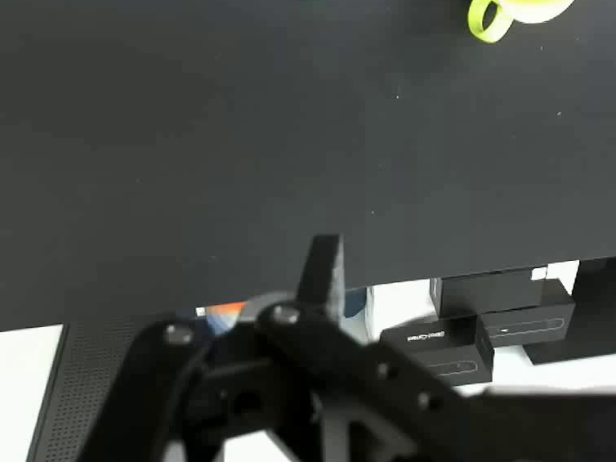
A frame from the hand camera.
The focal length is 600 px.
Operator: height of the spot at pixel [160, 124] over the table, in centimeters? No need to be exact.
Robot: 0 cm
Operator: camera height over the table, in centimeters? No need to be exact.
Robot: 60 cm
